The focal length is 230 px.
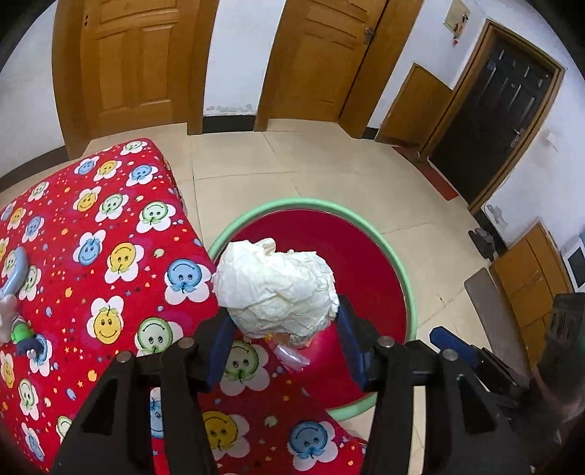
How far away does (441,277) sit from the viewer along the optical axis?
3.399 feet

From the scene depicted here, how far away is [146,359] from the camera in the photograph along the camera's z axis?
63 mm

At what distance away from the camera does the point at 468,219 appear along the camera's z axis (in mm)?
1585

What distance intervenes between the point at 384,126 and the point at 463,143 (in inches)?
37.06

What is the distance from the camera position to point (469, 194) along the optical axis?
68.77 inches

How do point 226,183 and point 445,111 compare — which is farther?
point 445,111

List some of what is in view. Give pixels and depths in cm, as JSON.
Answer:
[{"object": "crumpled white paper ball", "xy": [275, 289], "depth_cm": 8.7}, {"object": "red plastic bin", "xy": [365, 274], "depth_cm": 30.2}]

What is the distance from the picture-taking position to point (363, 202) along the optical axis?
1.226m

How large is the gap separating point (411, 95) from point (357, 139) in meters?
0.695

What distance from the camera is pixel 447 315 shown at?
0.891 metres

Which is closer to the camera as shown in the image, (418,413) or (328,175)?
(418,413)

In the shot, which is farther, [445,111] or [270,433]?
[445,111]

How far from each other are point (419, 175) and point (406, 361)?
83.78 inches

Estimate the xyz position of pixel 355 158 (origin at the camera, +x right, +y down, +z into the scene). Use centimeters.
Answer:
(48.8, -62.1, 153.9)

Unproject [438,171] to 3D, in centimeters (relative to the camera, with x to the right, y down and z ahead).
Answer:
(164.4, -77.9, 200.0)

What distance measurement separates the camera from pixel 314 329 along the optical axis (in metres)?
0.094

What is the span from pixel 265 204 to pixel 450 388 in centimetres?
24.3

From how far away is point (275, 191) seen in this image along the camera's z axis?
1.097 meters
